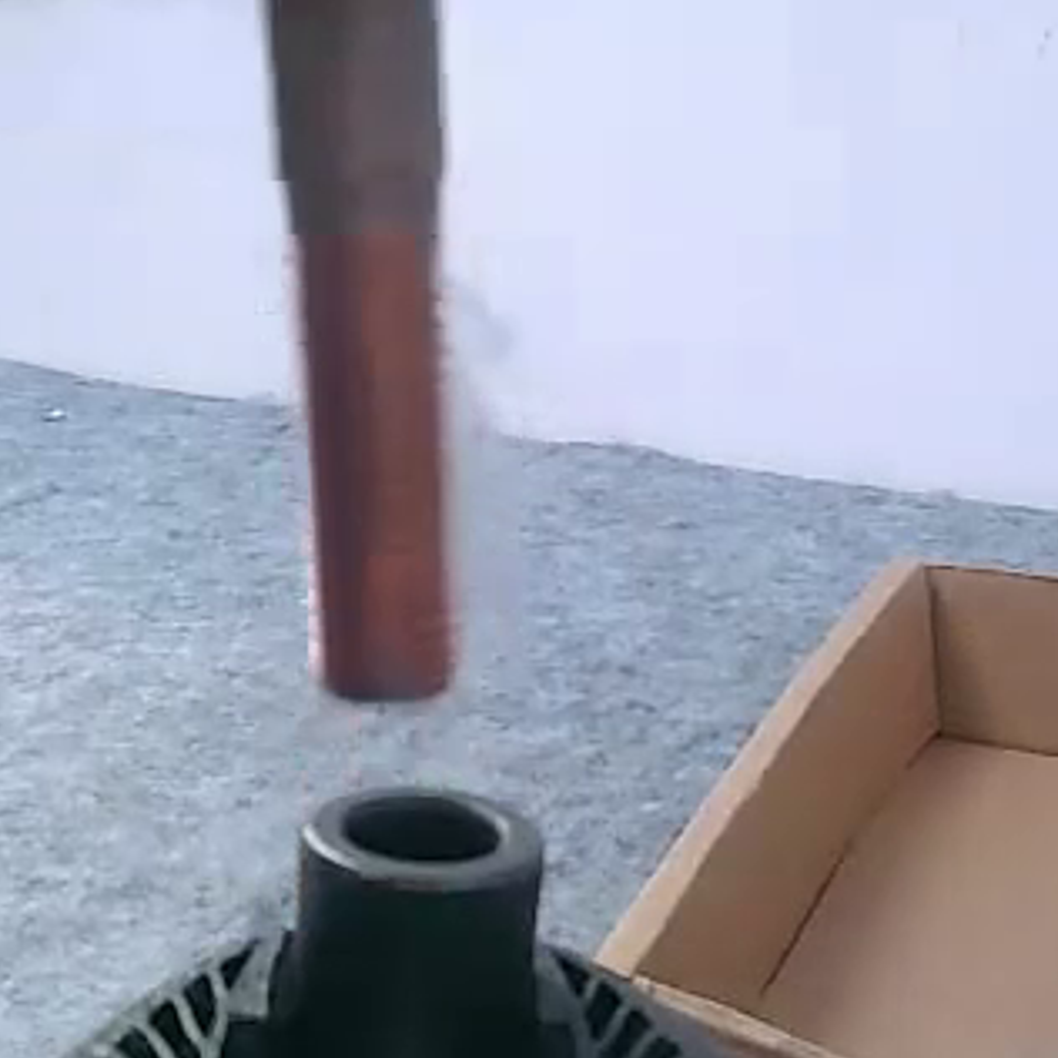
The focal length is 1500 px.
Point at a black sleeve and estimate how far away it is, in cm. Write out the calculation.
Pixel: (413, 1019)
Edge pixels: (278, 1037), (536, 1041)
Apparent size = √((536 - 278)² + (1041 - 1037)²) = 258 px
Physical size ≈ 2.0 cm
Distance = focal length × physical size / apparent size = 1500 × 2.0 / 258 = 11.6 cm
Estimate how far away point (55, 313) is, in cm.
65.1
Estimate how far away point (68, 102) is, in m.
0.60
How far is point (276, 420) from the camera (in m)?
0.58
